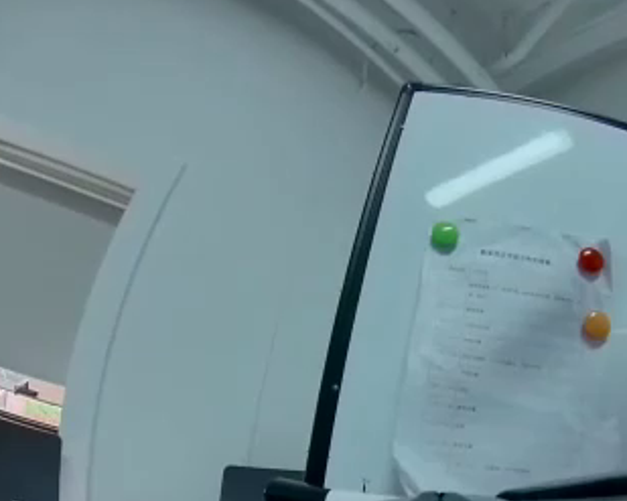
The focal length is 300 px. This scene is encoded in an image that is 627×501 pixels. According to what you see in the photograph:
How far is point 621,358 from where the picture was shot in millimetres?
180

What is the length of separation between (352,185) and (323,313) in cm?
57.5

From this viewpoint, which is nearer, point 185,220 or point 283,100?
point 185,220

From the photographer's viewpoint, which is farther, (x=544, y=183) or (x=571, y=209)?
(x=544, y=183)

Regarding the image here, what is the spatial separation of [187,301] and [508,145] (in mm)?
917

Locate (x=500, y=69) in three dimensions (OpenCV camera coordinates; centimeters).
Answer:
(90.2, -106.2, 144.4)

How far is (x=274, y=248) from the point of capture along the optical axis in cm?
112.7

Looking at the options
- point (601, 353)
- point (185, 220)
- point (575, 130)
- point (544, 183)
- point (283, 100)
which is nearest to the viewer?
point (601, 353)

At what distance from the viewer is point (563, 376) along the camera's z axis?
0.641 ft

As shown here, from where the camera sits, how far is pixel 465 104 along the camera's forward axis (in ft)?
1.36

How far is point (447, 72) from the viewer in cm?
148.0

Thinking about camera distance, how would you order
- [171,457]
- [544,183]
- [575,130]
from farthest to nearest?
[171,457] → [575,130] → [544,183]

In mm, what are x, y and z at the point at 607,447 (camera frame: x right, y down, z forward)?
(246, 162, 142)

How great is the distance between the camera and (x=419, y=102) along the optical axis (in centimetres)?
44.2

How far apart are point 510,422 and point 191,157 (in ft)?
3.92

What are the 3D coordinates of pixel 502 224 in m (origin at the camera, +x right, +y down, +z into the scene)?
(0.199, -0.039, 0.297)

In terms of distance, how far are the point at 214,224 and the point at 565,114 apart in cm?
99.1

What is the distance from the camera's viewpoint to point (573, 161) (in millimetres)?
314

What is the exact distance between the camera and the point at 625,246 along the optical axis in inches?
9.22

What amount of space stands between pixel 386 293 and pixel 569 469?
243 millimetres

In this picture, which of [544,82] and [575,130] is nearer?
[575,130]

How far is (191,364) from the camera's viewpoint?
899mm

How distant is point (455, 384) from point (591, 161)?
1.176 feet
